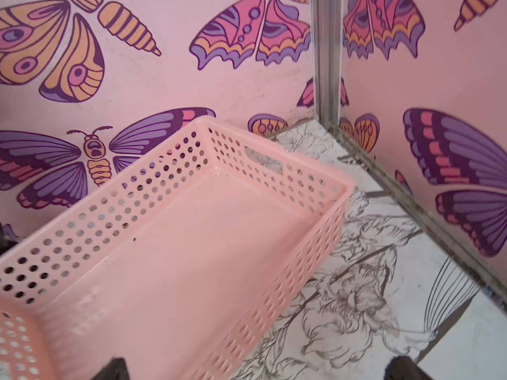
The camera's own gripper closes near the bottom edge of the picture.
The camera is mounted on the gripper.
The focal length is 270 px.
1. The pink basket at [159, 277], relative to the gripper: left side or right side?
left
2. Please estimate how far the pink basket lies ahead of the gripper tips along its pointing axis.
approx. 0.206 meters
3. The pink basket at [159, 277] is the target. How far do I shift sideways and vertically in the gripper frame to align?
left: 0.125 meters / down: 0.120 meters
